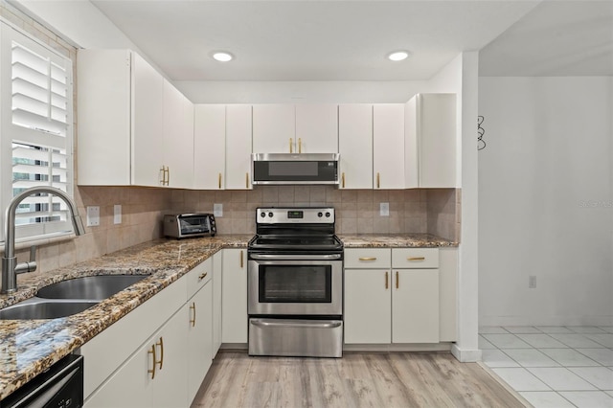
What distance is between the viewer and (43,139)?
161 centimetres

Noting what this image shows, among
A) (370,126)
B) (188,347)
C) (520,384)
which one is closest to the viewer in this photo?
(188,347)

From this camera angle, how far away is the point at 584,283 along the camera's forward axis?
3.33 m

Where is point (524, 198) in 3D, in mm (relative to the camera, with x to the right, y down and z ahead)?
(2155, -52, 3279)

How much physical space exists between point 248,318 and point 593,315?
11.2 ft

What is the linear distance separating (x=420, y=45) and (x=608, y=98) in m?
2.32

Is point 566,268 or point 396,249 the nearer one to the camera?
point 396,249

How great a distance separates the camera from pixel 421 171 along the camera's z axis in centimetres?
269

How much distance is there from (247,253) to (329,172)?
3.19ft

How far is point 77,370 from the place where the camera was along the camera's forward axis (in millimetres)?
856

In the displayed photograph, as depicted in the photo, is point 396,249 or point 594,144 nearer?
point 396,249

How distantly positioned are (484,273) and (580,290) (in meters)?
1.00

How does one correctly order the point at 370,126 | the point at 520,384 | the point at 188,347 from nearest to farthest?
the point at 188,347 < the point at 520,384 < the point at 370,126

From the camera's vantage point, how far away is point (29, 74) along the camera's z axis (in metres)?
1.53

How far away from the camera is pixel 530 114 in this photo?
10.7 feet

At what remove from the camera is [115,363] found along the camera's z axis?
1073 millimetres

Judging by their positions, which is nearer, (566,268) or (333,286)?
(333,286)

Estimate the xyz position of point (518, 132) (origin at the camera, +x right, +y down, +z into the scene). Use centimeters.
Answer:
(209, -70, 327)

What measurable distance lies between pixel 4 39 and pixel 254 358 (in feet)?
7.89

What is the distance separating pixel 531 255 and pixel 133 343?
3558 mm

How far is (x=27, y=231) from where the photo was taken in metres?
1.51

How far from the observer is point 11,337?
892 mm

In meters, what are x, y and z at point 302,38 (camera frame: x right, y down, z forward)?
(-0.03, -1.17, 2.35)
